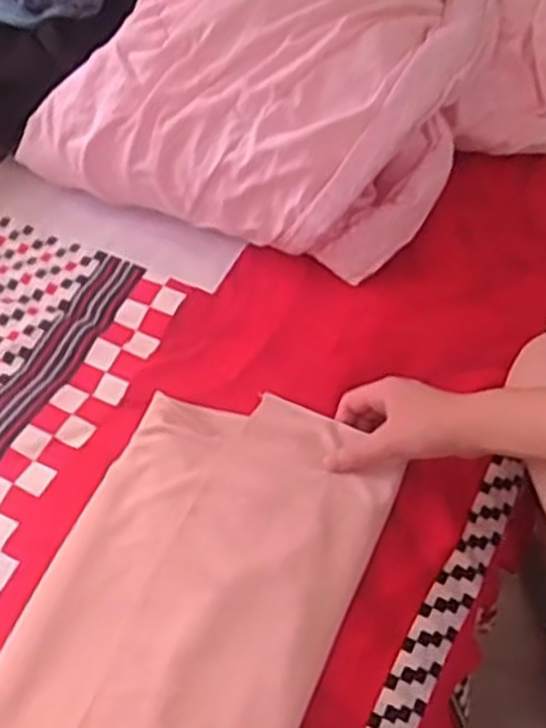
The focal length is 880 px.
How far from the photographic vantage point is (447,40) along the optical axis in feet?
2.717

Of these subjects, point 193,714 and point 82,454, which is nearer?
point 193,714

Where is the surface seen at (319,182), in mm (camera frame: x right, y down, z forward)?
(40, -154, 759)

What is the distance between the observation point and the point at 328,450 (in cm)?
72.6

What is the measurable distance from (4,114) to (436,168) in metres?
0.424

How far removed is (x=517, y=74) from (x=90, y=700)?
0.719 meters

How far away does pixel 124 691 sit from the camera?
0.610 metres

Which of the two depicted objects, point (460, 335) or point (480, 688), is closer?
point (460, 335)

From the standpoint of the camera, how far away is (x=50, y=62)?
0.864 metres

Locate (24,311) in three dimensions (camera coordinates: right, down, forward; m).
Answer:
(-0.234, -0.048, 0.837)

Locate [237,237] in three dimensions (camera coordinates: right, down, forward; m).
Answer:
(-0.034, -0.120, 0.851)

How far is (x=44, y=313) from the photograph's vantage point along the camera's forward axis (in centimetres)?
83.5

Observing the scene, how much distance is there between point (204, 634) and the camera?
633mm

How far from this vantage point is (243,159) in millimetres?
775

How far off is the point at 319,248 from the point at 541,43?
33.7cm

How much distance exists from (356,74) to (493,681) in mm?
735

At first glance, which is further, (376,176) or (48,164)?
(48,164)

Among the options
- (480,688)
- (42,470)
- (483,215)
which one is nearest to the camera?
(42,470)

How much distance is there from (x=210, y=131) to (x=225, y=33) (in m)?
0.082

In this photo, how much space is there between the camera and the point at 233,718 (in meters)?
0.605

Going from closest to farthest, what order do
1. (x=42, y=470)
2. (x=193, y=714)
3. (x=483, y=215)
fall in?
(x=193, y=714) → (x=42, y=470) → (x=483, y=215)

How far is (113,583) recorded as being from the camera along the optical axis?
0.656m

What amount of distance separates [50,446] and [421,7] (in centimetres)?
53.2
